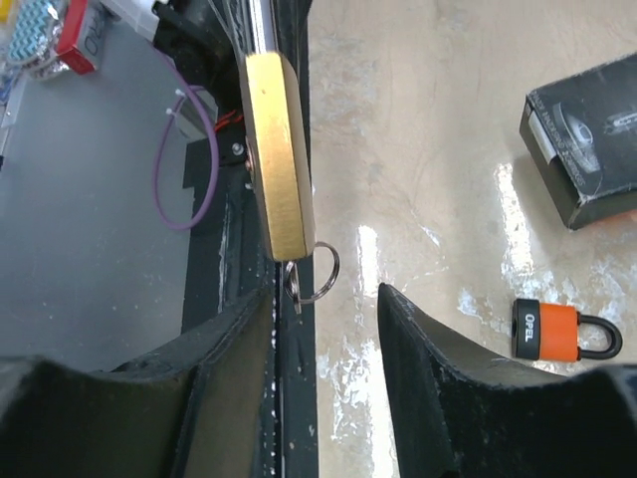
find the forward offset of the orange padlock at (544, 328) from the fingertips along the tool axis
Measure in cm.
5.5 cm
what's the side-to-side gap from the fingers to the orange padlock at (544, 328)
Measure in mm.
164 mm to the right
